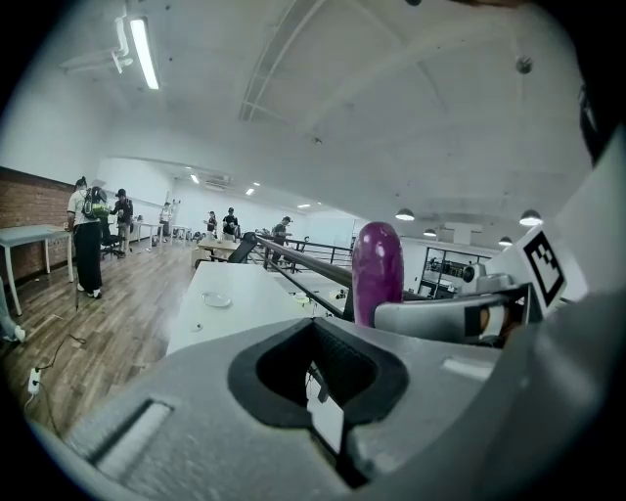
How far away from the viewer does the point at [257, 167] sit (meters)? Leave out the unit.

2.93

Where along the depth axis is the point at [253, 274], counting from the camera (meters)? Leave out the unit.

1.21

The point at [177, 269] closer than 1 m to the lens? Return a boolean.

False

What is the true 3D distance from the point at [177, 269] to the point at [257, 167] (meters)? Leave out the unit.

2.90

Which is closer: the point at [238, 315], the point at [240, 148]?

point at [238, 315]

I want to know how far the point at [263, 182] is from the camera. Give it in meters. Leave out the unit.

3.09

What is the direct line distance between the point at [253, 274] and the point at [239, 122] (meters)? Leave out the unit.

3.36

